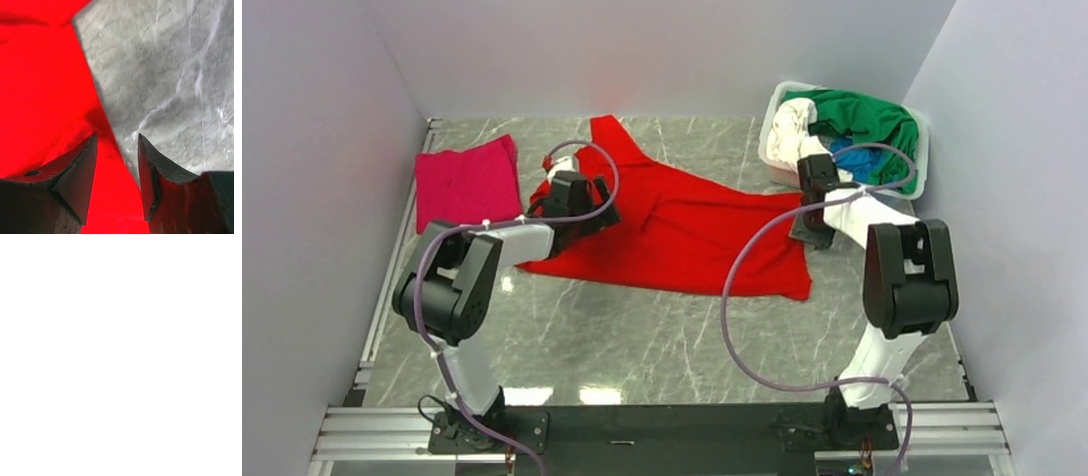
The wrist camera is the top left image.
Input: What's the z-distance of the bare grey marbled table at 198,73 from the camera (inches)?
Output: approximately 5.6 inches
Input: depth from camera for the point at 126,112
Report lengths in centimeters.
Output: approximately 15.5 centimeters
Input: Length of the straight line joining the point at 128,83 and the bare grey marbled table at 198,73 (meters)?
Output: approximately 0.054 meters
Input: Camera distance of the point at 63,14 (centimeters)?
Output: approximately 12.5 centimeters
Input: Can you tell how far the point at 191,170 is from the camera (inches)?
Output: approximately 7.1 inches
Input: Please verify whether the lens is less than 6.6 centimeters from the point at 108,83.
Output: nope
